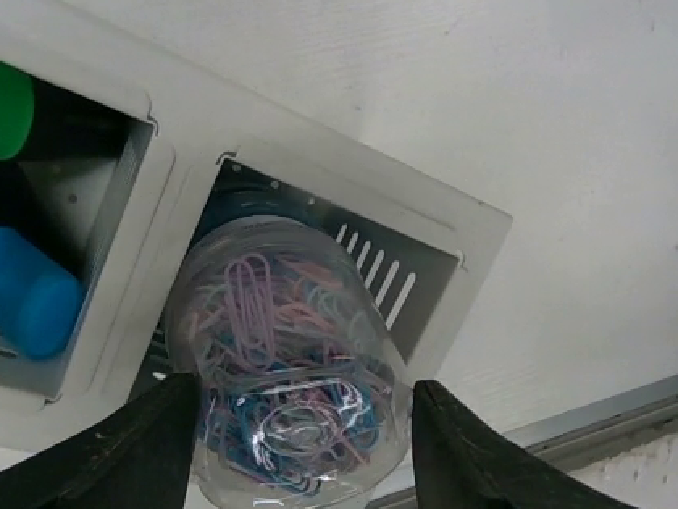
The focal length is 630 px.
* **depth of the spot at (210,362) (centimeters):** 14
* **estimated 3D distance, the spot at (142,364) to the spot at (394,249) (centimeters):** 9
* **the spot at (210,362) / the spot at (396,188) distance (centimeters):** 7
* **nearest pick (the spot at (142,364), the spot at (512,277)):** spot at (142,364)
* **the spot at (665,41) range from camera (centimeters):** 34
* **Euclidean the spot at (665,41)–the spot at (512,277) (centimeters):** 14
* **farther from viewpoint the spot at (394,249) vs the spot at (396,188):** spot at (394,249)
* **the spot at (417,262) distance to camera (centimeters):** 19
